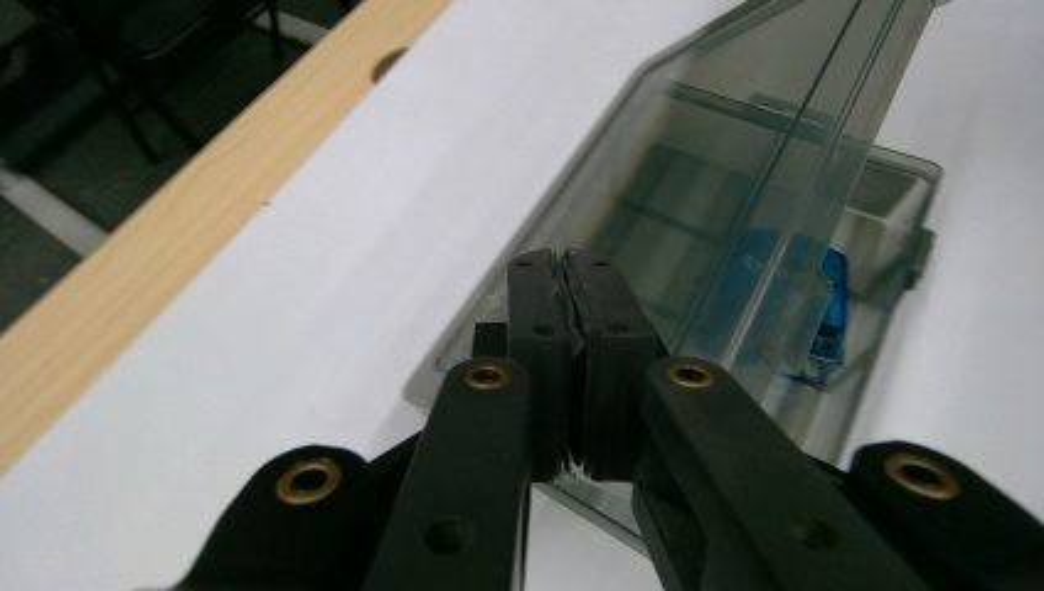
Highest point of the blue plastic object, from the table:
24 mm
